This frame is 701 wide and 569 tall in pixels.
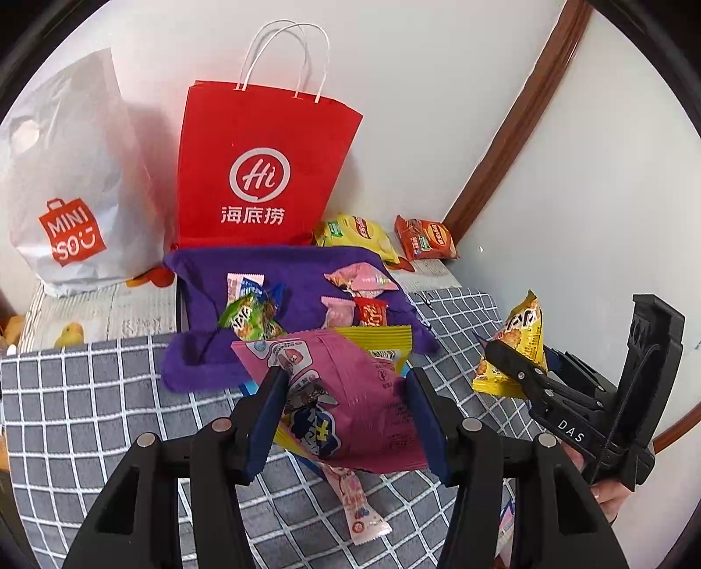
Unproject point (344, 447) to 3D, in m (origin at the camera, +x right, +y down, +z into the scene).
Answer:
(0.000, 0.062, 0.106)

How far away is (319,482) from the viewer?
0.235 m

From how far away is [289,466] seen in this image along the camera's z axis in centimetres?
23.7

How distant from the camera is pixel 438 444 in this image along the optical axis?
0.068m

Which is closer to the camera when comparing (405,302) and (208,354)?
(208,354)

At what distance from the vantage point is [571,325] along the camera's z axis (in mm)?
474

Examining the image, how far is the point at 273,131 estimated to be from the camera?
277 millimetres

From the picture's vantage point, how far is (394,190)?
0.584 metres

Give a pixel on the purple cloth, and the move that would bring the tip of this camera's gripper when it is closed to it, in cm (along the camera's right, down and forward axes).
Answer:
(302, 267), offset (-7.1, -9.6, 31.6)

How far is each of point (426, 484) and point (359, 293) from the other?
28.9 centimetres

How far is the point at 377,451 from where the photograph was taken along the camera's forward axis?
0.348 ft

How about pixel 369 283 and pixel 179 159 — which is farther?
pixel 369 283

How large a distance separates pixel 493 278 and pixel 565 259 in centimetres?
22.5

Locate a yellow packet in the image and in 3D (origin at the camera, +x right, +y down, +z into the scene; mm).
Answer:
(386,346), at (23, 24, 149)

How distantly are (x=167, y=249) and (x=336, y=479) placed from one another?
0.397 meters

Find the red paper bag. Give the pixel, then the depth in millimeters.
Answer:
(263, 166), 315 millimeters

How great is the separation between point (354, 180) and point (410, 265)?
0.231m

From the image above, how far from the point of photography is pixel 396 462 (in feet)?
0.352

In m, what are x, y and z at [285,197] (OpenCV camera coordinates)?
(-0.088, -0.157, 0.366)

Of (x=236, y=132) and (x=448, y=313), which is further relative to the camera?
(x=448, y=313)

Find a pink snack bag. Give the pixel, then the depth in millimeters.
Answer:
(351, 407), 106 millimeters
